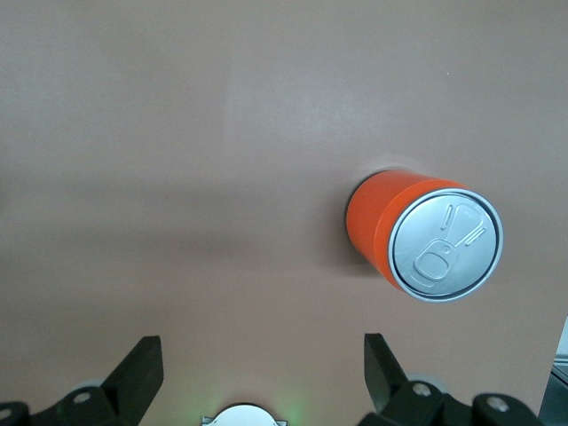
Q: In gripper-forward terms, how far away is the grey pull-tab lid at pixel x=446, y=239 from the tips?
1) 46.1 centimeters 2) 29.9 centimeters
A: 2) 29.9 centimeters
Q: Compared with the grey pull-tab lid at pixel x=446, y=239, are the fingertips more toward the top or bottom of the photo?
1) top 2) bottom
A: 2) bottom
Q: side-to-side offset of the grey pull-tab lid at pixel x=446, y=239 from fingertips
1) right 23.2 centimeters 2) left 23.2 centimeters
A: 1) right 23.2 centimeters
